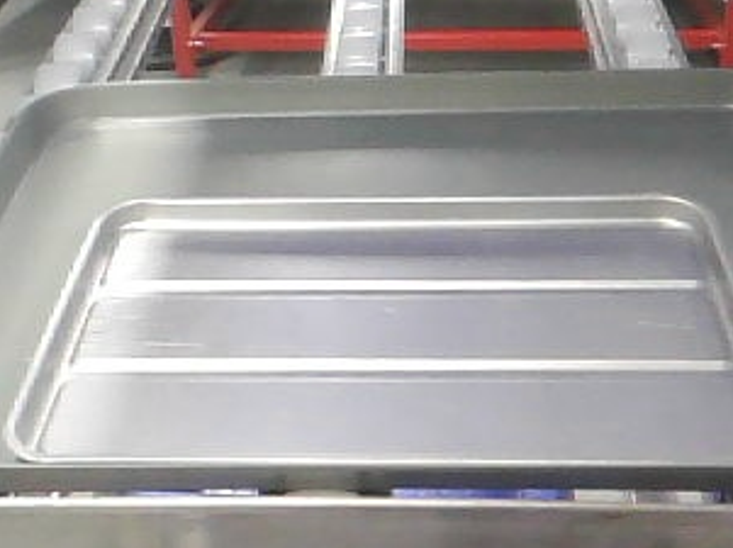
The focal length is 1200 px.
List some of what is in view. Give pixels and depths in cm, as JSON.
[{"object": "silver metal tray", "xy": [222, 281], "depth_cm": 43.9}]
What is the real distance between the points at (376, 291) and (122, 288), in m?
0.09
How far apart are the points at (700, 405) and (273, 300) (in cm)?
15.2
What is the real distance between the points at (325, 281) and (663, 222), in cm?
13.3
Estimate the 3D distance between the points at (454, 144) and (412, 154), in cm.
2.0
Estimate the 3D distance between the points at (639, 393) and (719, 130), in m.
0.19
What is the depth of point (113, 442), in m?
0.37
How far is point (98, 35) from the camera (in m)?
0.66
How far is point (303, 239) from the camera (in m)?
0.47
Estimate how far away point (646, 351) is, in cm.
39.7
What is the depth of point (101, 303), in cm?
42.8
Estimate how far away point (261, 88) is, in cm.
55.2
